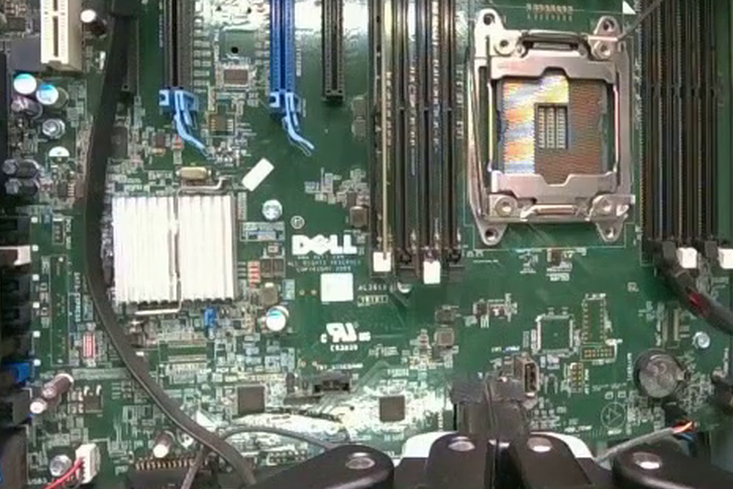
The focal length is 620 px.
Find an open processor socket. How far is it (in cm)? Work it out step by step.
Location: (550, 128)
Edge pixels: (550, 32), (550, 221)
Size in the image = 221 − 32 = 189 px
Physical size ≈ 8.4 cm
Distance from the camera = focal length × physical size ÷ size in the image = 620 × 8.4 ÷ 189 = 27.6 cm
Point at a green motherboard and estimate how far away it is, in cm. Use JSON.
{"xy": [349, 298], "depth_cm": 26.4}
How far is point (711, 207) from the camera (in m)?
0.29
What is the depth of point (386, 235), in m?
0.26
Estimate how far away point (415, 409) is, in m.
0.27
